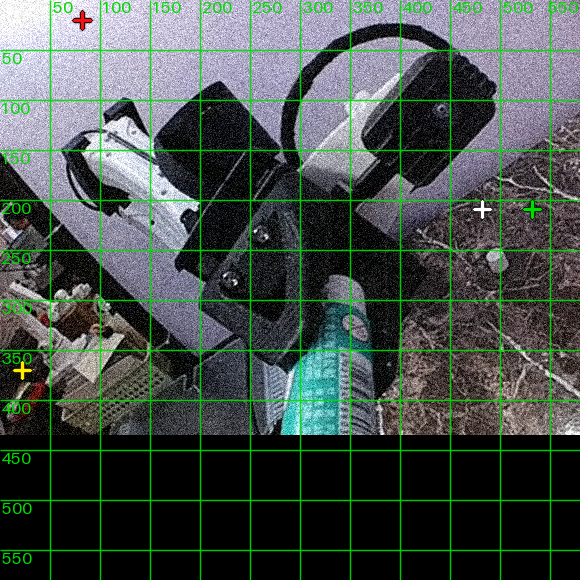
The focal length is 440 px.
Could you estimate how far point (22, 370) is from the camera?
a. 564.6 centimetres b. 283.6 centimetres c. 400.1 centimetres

b. 283.6 centimetres

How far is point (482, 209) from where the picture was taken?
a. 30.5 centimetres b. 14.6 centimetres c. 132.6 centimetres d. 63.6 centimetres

d. 63.6 centimetres

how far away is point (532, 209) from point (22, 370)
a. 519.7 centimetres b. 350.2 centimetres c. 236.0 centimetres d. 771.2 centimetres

b. 350.2 centimetres

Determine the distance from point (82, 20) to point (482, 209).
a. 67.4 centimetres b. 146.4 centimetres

a. 67.4 centimetres

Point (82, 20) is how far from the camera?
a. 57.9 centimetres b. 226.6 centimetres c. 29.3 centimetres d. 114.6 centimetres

a. 57.9 centimetres

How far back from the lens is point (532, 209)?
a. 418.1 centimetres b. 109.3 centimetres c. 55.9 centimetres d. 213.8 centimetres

c. 55.9 centimetres

